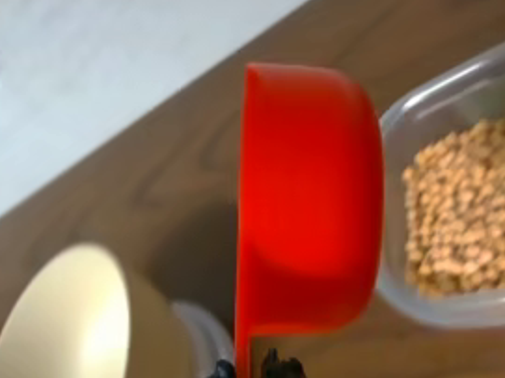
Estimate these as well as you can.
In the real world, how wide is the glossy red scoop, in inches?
around 0.9in
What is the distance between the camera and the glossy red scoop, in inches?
around 3.6in
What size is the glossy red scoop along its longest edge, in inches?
around 1.7in
